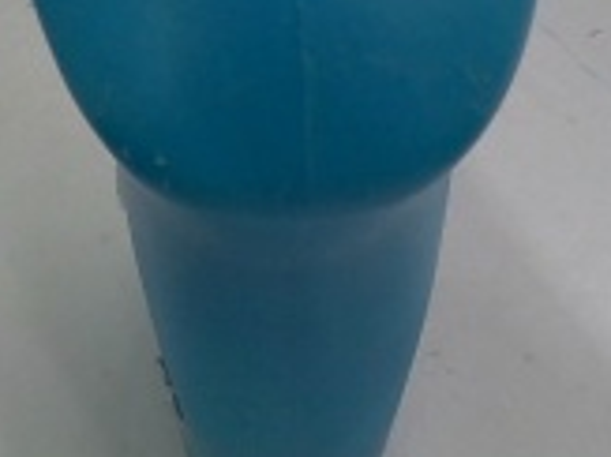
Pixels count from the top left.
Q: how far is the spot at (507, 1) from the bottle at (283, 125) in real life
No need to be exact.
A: approx. 24 millimetres
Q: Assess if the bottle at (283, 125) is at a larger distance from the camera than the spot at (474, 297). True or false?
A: false
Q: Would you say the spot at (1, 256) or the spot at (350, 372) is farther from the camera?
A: the spot at (1, 256)
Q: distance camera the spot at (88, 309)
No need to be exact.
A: approx. 217 millimetres
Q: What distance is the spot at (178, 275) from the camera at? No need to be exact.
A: approx. 97 millimetres
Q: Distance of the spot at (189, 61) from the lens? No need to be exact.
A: approx. 69 millimetres
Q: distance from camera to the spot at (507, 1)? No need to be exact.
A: approx. 75 millimetres
